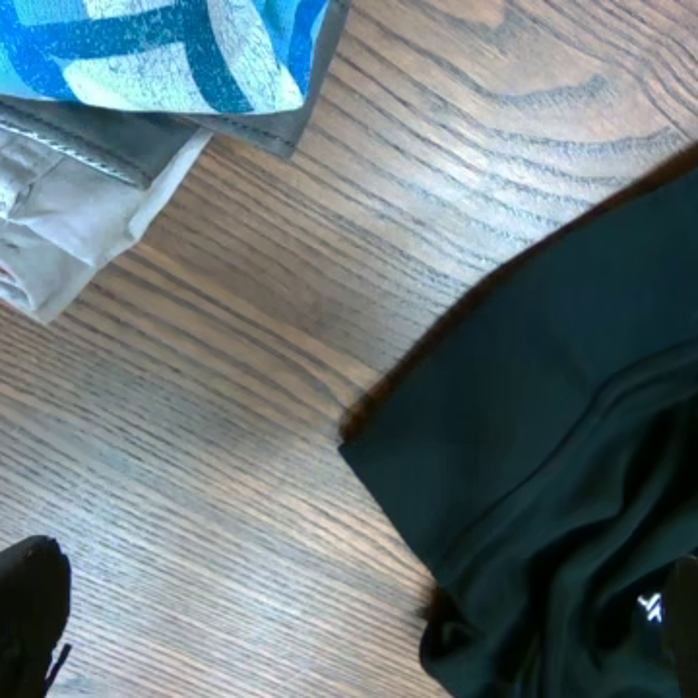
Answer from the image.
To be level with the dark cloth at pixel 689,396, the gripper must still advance 0.12 m.
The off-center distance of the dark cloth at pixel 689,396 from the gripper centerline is 0.11 m right.
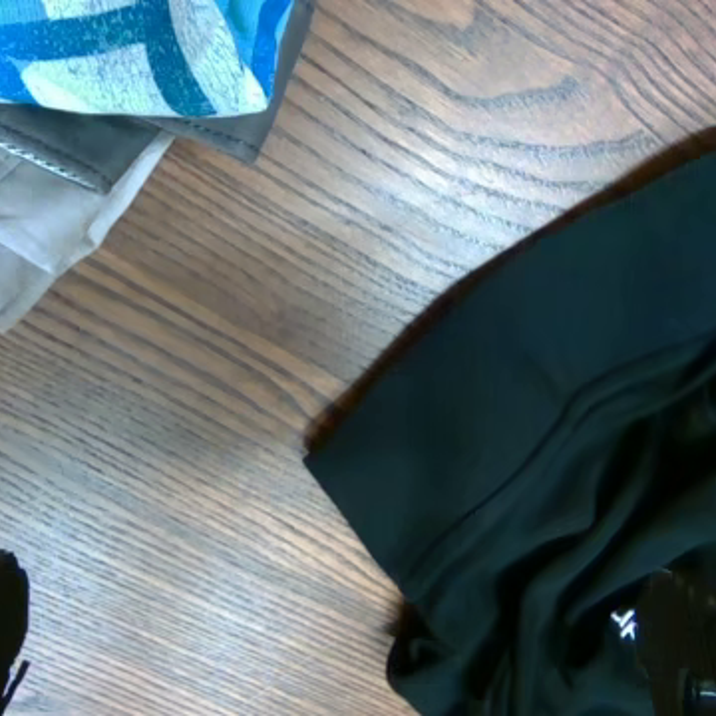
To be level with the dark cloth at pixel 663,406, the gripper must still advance 0.11 m.
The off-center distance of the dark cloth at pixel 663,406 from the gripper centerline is 0.11 m right.
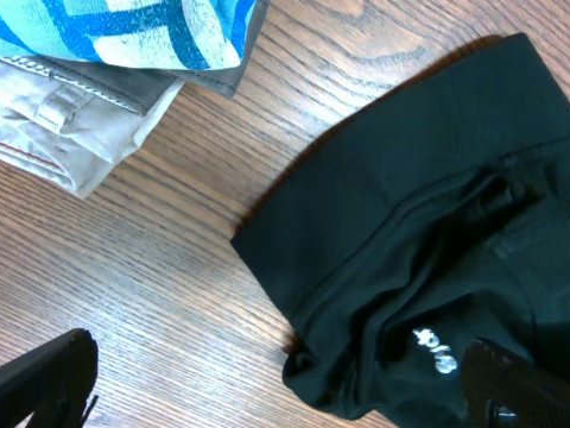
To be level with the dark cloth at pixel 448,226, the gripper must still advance 0.12 m.
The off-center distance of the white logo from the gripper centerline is 0.08 m right.
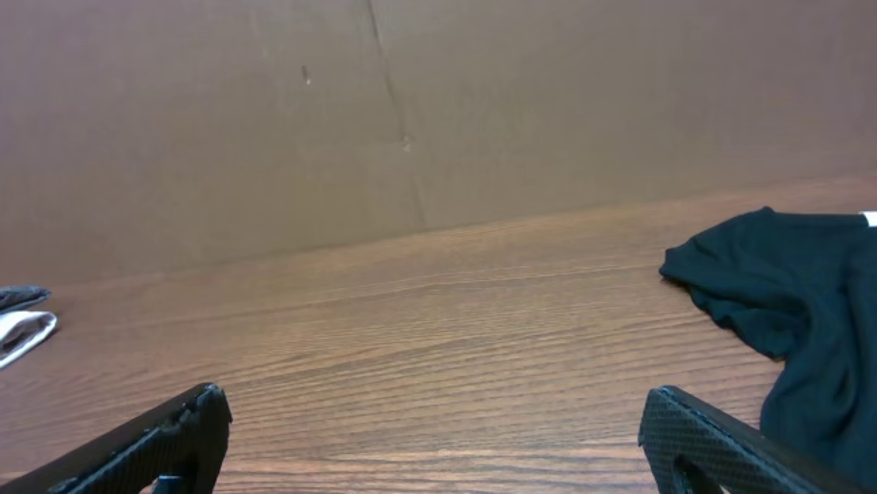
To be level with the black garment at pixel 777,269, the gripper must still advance 0.27 m.
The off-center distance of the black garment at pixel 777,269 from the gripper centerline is 0.29 m right.
